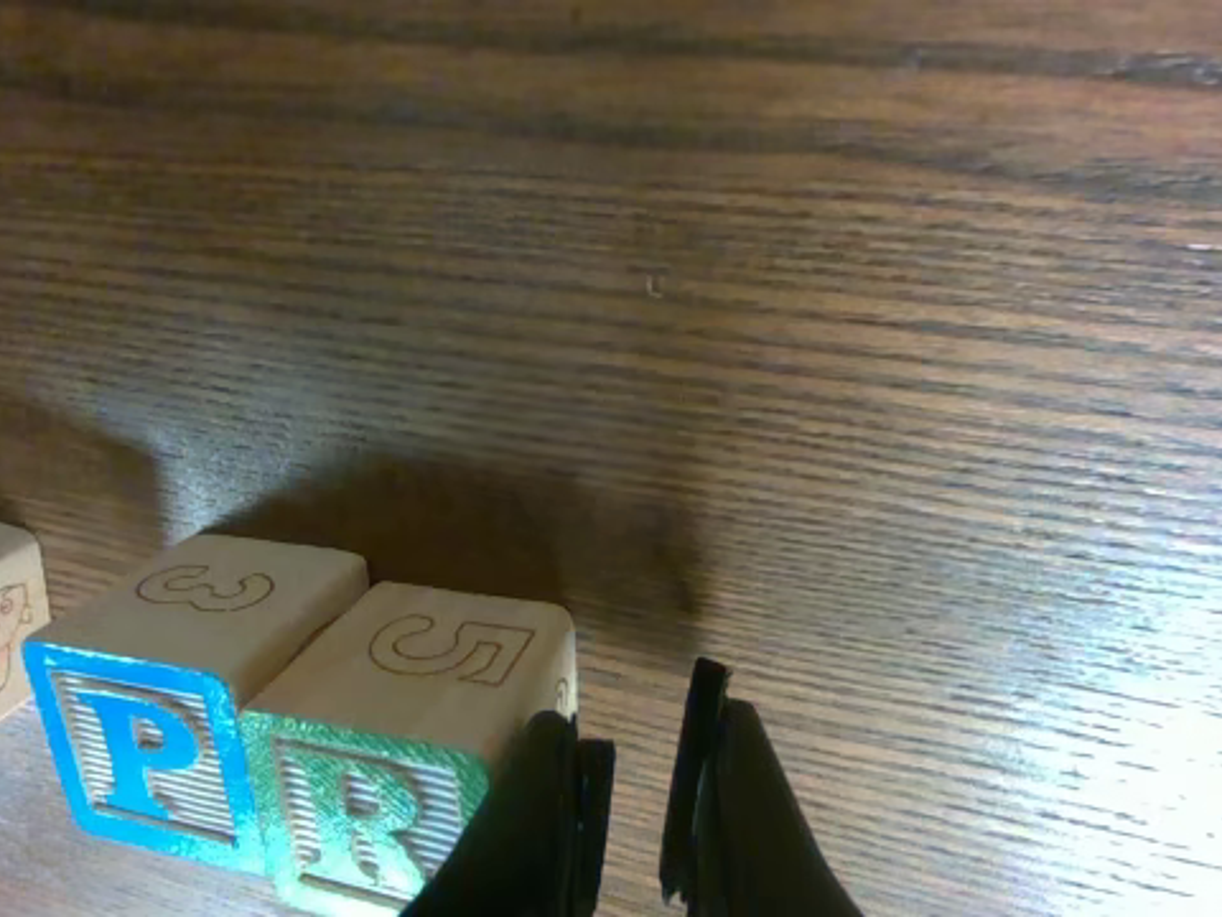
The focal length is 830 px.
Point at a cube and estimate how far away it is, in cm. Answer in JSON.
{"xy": [151, 663], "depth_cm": 9.5}
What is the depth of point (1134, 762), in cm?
9.7
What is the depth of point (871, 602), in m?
0.099
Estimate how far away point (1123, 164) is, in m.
0.077
